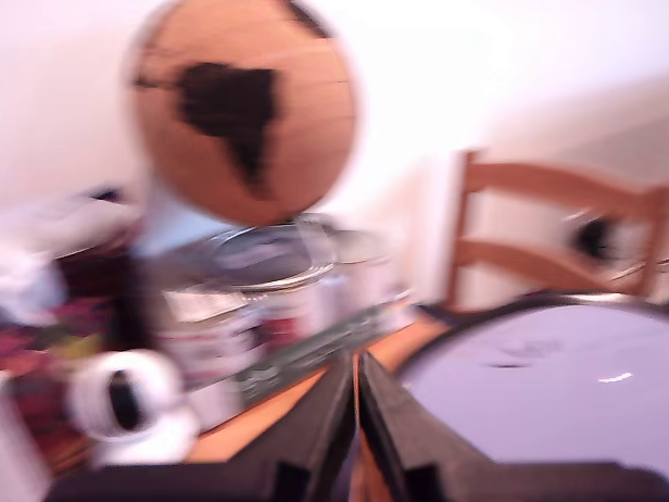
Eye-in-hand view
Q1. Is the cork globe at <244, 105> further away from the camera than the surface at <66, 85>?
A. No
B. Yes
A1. A

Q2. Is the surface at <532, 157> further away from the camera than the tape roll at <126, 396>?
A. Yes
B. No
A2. A

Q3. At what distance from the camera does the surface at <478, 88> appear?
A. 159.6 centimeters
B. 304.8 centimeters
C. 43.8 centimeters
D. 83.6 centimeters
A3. D

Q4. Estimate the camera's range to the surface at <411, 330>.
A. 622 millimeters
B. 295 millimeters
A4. A

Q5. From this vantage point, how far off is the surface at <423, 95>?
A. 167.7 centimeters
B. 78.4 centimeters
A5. B

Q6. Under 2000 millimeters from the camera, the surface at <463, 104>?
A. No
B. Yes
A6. B

